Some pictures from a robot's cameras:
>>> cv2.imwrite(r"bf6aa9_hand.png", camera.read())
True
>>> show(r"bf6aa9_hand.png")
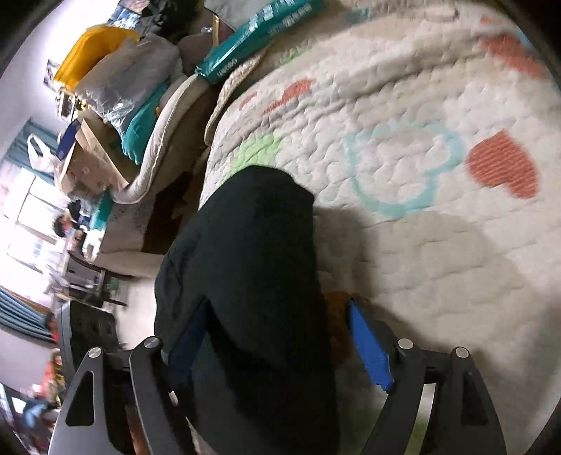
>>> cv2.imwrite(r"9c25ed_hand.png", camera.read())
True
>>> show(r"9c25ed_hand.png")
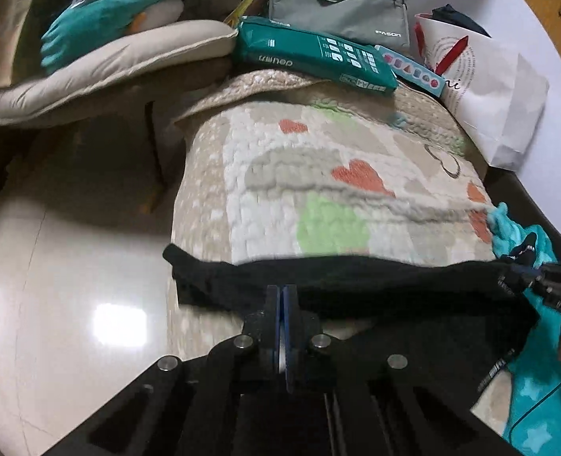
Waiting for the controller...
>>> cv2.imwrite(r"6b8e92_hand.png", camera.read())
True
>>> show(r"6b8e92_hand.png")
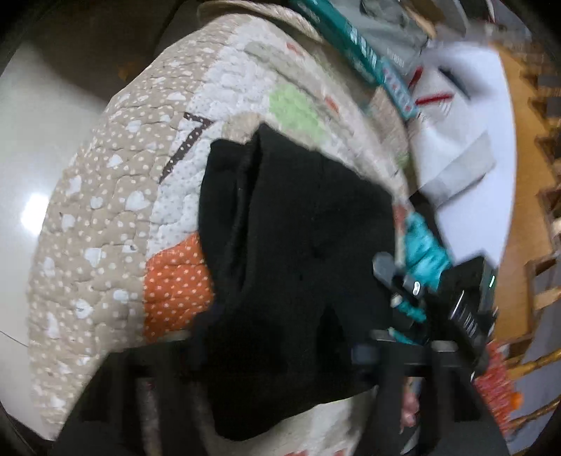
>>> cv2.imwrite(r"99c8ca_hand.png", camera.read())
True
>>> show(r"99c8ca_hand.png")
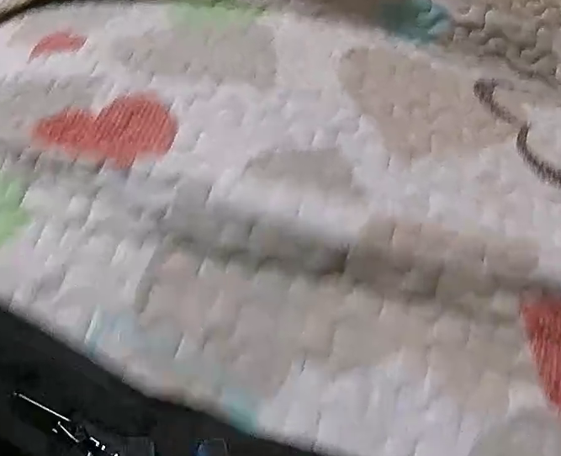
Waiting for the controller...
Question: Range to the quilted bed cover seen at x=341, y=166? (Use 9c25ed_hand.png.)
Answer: 13.0 inches

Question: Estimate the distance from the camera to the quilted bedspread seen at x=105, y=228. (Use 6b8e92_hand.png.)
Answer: 3.6 inches

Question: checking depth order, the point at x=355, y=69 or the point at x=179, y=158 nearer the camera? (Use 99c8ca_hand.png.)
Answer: The point at x=179, y=158

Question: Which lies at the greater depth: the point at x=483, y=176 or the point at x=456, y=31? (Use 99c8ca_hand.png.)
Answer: The point at x=456, y=31

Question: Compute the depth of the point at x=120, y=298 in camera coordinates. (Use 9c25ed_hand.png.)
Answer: 18.4 inches

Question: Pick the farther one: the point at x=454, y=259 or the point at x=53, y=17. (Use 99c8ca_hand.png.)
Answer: The point at x=53, y=17

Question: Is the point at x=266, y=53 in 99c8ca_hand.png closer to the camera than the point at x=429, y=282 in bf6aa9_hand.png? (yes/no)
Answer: No

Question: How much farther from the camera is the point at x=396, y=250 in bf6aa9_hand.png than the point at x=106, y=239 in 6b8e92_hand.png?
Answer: 1.2 inches

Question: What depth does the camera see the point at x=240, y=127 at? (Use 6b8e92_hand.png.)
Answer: 6.1 inches

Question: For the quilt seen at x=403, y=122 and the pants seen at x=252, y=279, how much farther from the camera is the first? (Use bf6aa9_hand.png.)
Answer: 1.2 inches

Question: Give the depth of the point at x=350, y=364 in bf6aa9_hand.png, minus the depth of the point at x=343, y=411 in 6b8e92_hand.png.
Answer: -2.7 inches

